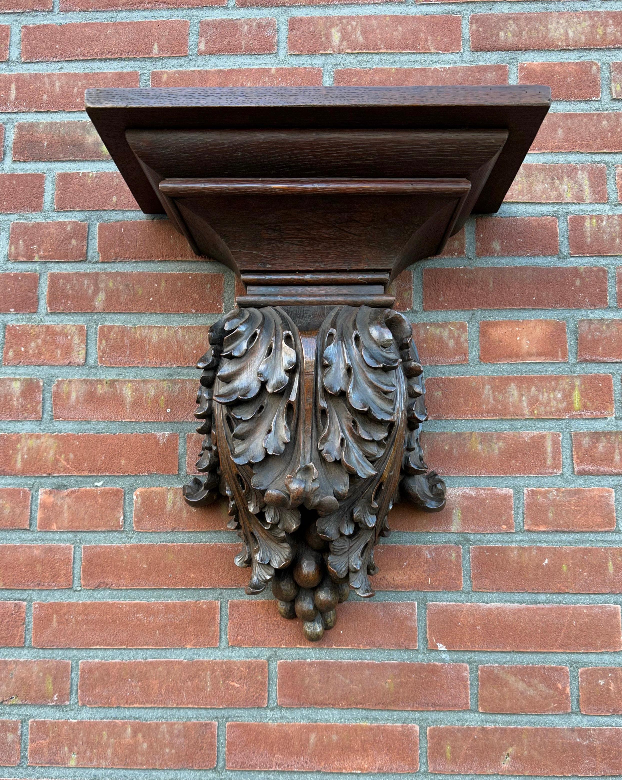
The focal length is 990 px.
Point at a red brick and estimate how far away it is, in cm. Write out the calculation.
Position in the image: (322, 747)
Edge pixels: (228, 747), (415, 747)
Span in pixels = 415 - 228 = 187 px
Physical span ≈ 20.6 cm
Distance = focal length * physical span / span in pixels = 990 * 20.6 / 187 = 109.1 cm
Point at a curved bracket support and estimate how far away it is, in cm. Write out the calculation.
Position in the image: (312, 448)
Edge pixels: (310, 640), (336, 307)
Span in pixels = sqrt((336 - 310)^2 + (640 - 307)^2) = 334 px
Physical span ≈ 34.5 cm
Distance = focal length * physical span / span in pixels = 990 * 34.5 / 334 = 102.3 cm
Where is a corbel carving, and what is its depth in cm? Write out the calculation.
Position in the image: (316, 298)
Edge pixels: (305, 633), (328, 87)
Span in pixels = sqrt((328 - 305)^2 + (633 - 87)^2) = 546 px
Physical span ≈ 56.1 cm
Distance = focal length * physical span / span in pixels = 990 * 56.1 / 546 = 101.7 cm
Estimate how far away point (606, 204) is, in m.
1.181
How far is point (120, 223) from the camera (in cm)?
119.7
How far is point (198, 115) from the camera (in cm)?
96.2
